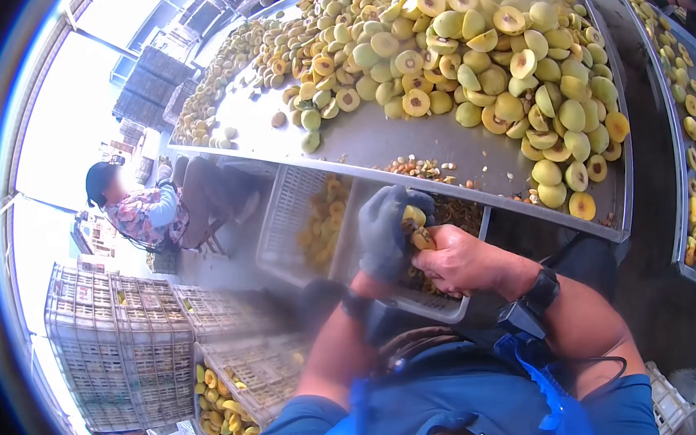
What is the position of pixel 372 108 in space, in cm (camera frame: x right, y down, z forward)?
(5.6, -28.0, 60.2)

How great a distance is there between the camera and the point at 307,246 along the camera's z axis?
3.334 feet

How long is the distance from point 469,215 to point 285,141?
66.4 centimetres

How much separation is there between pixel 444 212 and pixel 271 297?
1.009m

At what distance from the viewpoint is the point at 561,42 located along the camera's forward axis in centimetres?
24.8

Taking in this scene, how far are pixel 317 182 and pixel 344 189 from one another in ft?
0.560

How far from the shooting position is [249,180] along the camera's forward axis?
53.62 inches

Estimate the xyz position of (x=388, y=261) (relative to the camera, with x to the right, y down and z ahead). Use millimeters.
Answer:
(52, 57, 320)

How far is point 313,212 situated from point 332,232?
0.129m

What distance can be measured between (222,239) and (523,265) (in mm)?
1765

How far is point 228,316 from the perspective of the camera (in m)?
0.868

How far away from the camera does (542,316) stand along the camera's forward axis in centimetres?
21.4

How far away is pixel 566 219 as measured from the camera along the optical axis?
0.959ft

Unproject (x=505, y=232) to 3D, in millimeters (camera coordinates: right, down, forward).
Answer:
(481, 47, 658)

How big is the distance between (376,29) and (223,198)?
125.7cm

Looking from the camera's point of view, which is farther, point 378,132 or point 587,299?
point 378,132

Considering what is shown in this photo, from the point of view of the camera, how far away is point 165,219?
104.4 centimetres

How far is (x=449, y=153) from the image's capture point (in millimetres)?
480

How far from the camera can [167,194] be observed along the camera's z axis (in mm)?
1107
